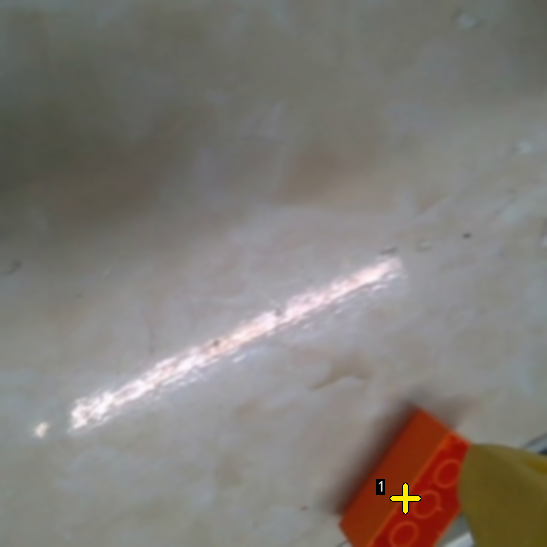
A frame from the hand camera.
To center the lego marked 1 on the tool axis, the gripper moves 2.9 inches to the right and 3.5 inches down.
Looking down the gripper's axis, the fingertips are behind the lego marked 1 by 2.7 inches.
